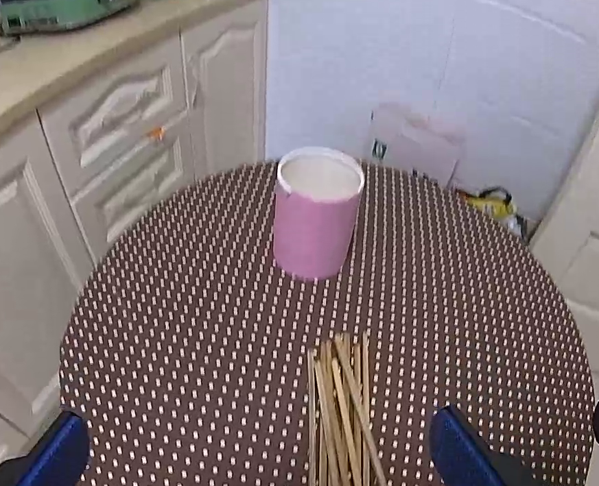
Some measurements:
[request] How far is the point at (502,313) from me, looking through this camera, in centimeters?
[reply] The point at (502,313) is at a depth of 43.0 centimeters.
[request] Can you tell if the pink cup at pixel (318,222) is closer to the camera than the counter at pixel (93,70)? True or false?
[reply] True
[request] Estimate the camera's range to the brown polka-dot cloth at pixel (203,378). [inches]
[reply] In camera coordinates, the brown polka-dot cloth at pixel (203,378) has a depth of 13.6 inches.
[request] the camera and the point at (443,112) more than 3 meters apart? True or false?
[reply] False
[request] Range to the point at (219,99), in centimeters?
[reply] Measured from the camera, the point at (219,99) is 110.7 centimeters away.
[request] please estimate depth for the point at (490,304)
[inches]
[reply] The depth of the point at (490,304) is 17.2 inches.
